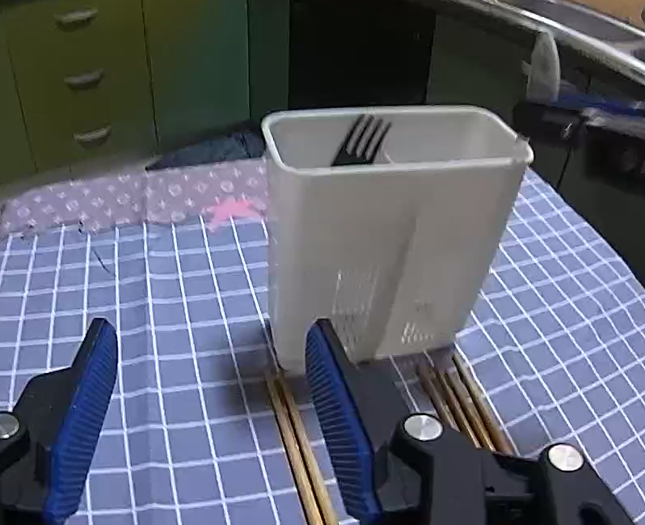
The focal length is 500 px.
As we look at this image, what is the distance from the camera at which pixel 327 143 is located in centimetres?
28.0

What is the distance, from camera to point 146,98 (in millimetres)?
1635

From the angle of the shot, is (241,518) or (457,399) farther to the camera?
(457,399)

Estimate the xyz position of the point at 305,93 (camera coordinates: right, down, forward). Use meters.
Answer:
(-0.042, -0.548, 1.562)

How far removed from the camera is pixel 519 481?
0.081 m

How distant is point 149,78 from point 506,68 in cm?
123.2

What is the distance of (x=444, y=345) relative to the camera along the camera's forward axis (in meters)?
0.352

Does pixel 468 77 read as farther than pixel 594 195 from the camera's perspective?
Yes

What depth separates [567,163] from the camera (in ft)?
2.874

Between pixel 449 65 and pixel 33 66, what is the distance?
1.259m

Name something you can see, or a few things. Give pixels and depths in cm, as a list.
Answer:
- white two-compartment utensil holder [384,238]: 26.0 cm
- black fork [364,141]: 28.4 cm

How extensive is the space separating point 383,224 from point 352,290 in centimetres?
4.9

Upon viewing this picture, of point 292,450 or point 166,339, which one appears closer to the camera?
point 292,450

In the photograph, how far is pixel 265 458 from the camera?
11.03 inches

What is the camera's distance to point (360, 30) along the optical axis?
1225mm

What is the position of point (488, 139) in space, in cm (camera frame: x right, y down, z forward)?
(10.5, -7.2, 28.9)

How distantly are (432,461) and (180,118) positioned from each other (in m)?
1.883

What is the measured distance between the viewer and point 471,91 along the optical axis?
1015mm
